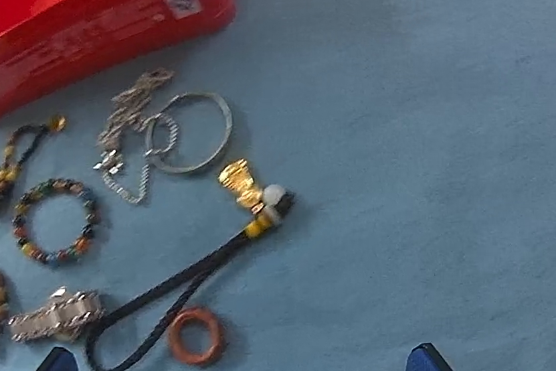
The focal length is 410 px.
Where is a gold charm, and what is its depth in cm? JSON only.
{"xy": [235, 175], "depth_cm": 20.5}
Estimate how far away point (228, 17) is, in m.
0.22
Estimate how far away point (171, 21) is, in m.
0.21
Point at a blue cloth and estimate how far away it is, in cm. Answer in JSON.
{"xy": [510, 96], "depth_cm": 17.3}
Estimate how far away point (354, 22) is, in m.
0.20
